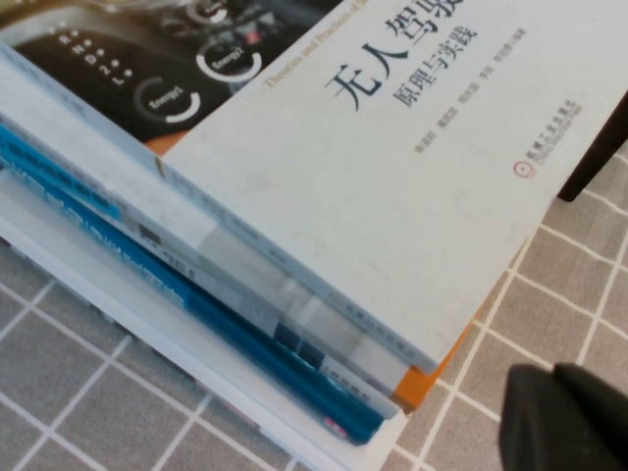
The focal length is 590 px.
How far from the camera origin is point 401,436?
0.941ft

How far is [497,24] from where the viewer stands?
0.761ft

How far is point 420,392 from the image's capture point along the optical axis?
176 millimetres

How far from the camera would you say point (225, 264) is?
0.187 m

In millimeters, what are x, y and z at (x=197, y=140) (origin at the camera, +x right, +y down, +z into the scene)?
(-37, -35, 192)

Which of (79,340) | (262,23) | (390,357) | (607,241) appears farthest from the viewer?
(607,241)

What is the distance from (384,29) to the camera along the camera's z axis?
0.225 metres

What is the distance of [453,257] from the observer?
18.2 cm

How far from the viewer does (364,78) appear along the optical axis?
0.696ft

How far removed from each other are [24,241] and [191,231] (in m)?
0.115

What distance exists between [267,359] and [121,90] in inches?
4.31

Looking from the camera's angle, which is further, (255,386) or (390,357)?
(255,386)

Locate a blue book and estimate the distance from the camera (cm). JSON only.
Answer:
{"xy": [246, 335], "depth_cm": 22.8}

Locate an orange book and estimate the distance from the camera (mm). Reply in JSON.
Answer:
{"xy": [432, 377], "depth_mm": 177}

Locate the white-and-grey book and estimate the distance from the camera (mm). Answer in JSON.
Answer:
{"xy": [392, 177], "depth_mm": 194}

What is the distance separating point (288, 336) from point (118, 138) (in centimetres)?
8.9

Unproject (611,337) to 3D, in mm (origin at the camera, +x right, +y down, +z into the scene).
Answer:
(163, 48, 326)

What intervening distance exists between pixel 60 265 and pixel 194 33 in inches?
4.56

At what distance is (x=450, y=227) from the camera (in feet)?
0.614

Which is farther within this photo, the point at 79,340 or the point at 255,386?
the point at 79,340
